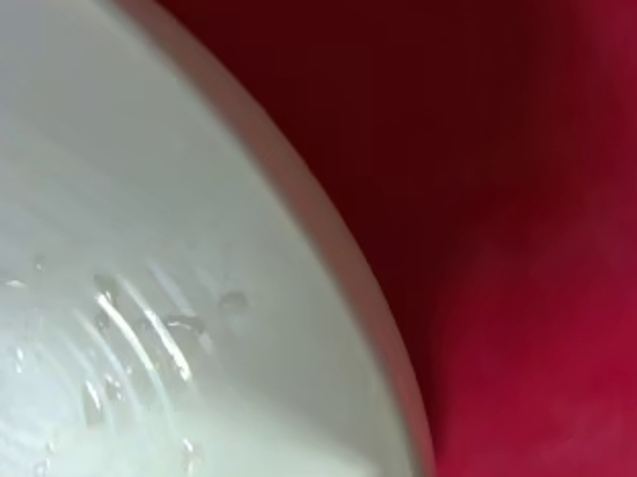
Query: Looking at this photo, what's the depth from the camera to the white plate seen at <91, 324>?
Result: 12.1 cm.
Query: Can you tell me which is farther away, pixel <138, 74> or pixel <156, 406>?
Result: Probably pixel <156, 406>.
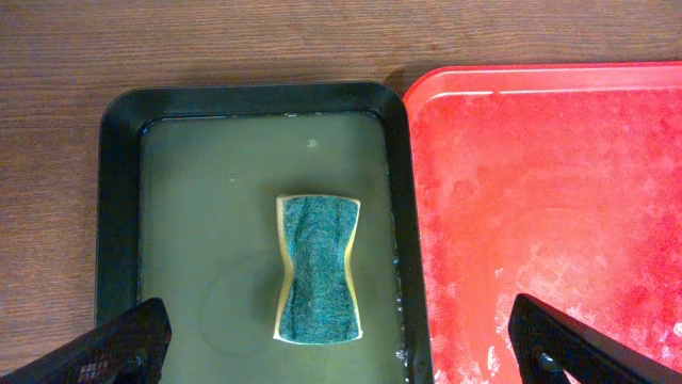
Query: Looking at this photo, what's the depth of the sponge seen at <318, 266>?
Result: 21.8 cm.
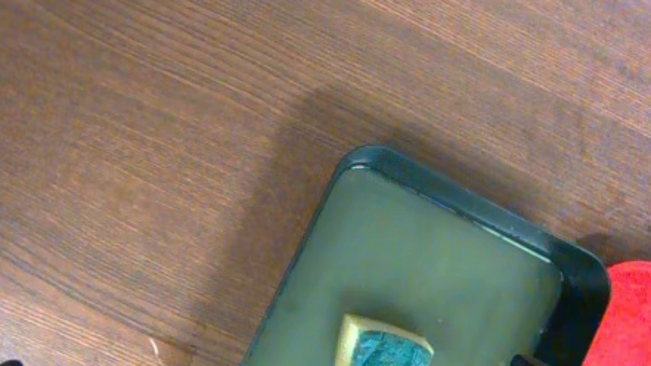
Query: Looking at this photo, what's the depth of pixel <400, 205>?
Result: 33.2 cm.
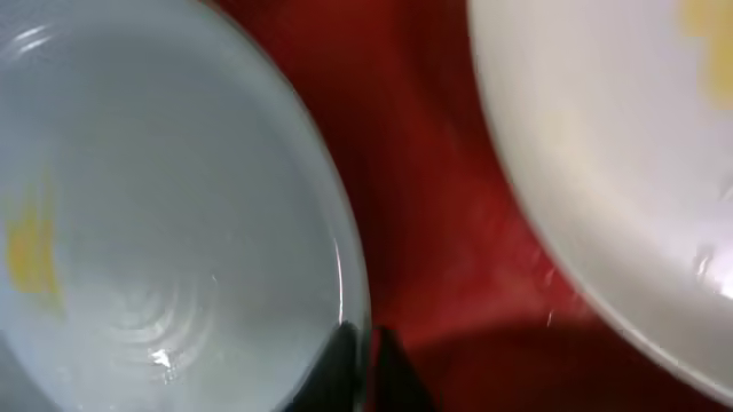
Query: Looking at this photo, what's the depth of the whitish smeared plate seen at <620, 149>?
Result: 8.3 cm.
